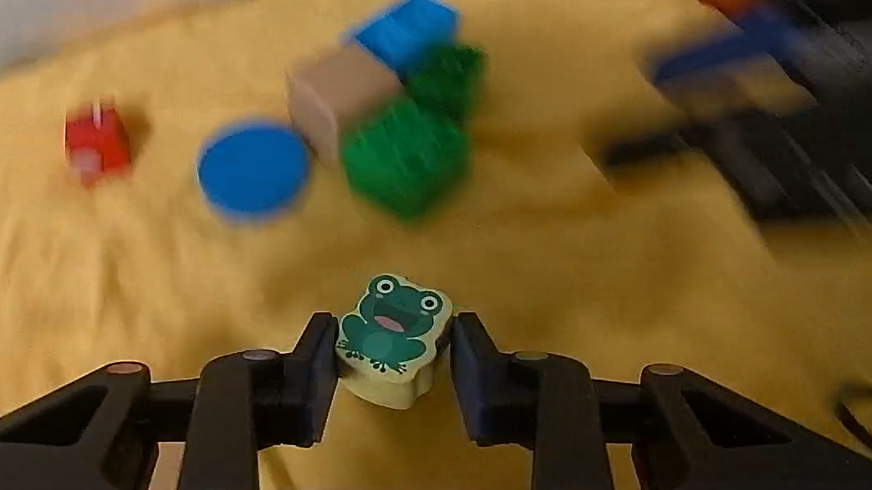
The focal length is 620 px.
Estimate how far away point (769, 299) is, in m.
0.185
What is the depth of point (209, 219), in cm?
20.0
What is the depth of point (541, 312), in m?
0.183
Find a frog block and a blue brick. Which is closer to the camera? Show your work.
Frog block: pixel (396, 323), depth ≈ 14.2 cm
Blue brick: pixel (401, 34), depth ≈ 23.7 cm
Compare the depths: 14.2 < 23.7
Closer: frog block
